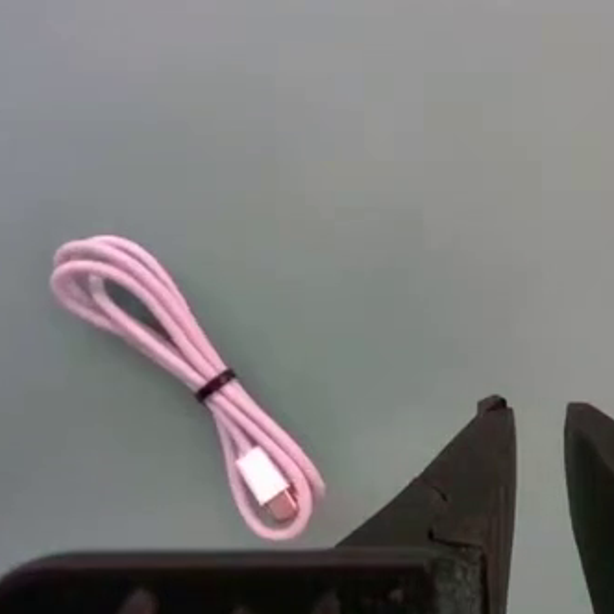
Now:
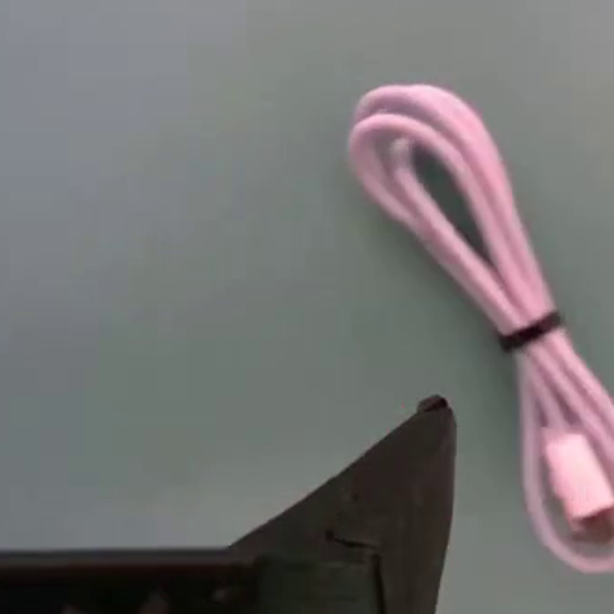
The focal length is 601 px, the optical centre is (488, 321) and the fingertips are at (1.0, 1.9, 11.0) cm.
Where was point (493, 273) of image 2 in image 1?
[176, 352]
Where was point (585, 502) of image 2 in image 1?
[265, 493]
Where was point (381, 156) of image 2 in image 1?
[82, 287]
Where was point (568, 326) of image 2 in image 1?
[240, 379]
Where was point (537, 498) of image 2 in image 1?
[242, 498]
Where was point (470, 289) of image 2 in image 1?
[163, 365]
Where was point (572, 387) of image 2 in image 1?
[249, 419]
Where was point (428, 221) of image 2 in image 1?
[123, 325]
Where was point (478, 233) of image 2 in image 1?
[161, 328]
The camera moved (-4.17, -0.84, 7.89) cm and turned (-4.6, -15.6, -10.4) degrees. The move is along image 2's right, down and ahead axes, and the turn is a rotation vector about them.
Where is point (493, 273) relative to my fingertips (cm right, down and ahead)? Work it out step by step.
Same point in image 1: (176, 352)
Lens distortion: small
Without the rotation = (176, 352) rotated by (4.6, 15.6, 10.4) degrees = (365, 265)
Shift in x = 365 − 493 = -128 px
Pixels from centre = 365 − 488 = -123 px
Depth = (focal length × move right − pixels from centre × move ahead) ÷ shift = (601 × (-4.17) − (-123) × 7.89) ÷ (-128) = (-2506.17 − (-970.47)) ÷ (-128) = -1535.7 ÷ (-128) = 12.0 cm
Right of the camera = (x − centre x) × depth ÷ focal length = (493 − 488) × 12.0 ÷ 601 = 0.1 cm
Down from the camera = (y − centre y) × depth ÷ focal length = (273 − 321) × 12.0 ÷ 601 = -1.0 cm
Offset = (right, down, depth) − fingertips = (0.1, -1.0, 12.0) − (1.0, 1.9, 11.0) = (-0.9, -2.9, 1.0) cm
If I closed now, would that point be between the fingertips? no
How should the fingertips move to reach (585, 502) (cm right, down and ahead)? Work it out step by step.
Same point in image 1: (265, 493)
Lens distortion: small
Without the rotation = (265, 493) rotated by (4.6, 15.6, 10.4) degrees = (419, 407)
Shift in x = 419 − 585 = -166 px
Pixels from centre = 419 − 488 = -69 px
Depth = (focal length × move right − pixels from centre × move ahead) ÷ shift = (601 × (-4.17) − (-69) × 7.89) ÷ (-166) = (-2506.17 − (-544.41)) ÷ (-166) = -1961.76 ÷ (-166) = 11.8 cm
Right of the camera = (x − centre x) × depth ÷ focal length = (585 − 488) × 11.8 ÷ 601 = 1.9 cm
Down from the camera = (y − centre y) × depth ÷ focal length = (502 − 321) × 11.8 ÷ 601 = 3.6 cm
Offset = (right, down, depth) − fingertips = (1.9, 3.6, 11.8) − (1.0, 1.9, 11.0) = (0.9, 1.7, 0.8) cm
If I closed now, would that point be between the fingertips? no
